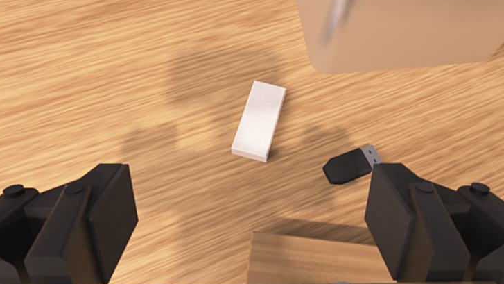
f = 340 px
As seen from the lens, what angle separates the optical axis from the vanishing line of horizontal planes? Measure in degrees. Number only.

65

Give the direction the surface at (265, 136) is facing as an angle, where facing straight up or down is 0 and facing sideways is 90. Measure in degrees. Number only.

0

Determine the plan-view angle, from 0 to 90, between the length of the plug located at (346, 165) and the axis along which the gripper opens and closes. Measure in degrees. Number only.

22

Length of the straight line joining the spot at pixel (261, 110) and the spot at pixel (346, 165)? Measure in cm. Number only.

6

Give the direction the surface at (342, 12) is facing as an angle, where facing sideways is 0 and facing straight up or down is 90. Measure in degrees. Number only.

0

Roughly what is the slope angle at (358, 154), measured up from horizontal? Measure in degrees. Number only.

1

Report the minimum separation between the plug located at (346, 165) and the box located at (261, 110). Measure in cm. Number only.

3

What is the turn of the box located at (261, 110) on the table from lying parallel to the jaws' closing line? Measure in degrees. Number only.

74

